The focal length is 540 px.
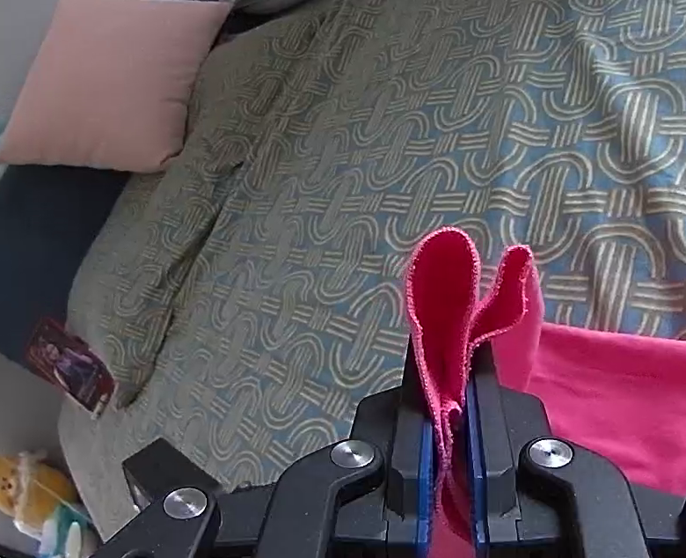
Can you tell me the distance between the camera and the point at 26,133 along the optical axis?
85.5cm

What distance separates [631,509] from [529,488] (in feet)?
0.059

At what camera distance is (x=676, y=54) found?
0.985 ft

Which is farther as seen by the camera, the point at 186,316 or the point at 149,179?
the point at 149,179

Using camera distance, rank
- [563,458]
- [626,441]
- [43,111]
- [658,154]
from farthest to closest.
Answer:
[43,111] → [658,154] → [626,441] → [563,458]

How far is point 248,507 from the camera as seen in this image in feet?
0.272

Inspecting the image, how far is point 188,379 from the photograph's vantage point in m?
0.606

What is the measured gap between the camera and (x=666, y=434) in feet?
0.689

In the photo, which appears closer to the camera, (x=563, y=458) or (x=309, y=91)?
(x=563, y=458)

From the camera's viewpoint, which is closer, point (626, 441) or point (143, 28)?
point (626, 441)

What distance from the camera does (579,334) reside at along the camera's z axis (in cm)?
26.8

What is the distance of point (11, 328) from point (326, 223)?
0.797 metres

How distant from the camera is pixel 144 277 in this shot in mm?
728

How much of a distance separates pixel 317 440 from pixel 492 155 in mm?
260

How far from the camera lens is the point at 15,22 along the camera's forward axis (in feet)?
3.092

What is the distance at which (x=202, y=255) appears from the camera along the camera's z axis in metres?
0.708

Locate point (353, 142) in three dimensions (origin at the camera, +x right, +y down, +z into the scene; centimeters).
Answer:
(0.9, -14.9, 58.3)

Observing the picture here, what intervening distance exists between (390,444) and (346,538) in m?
0.021

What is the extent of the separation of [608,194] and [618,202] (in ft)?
0.034

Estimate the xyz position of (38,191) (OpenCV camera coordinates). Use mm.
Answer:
(-614, -147, 948)

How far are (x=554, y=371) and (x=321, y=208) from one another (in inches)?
13.47

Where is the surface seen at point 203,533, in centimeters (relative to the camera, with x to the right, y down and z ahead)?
(-2.2, 3.8, 7.2)

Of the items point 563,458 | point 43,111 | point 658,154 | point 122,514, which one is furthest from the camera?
point 43,111
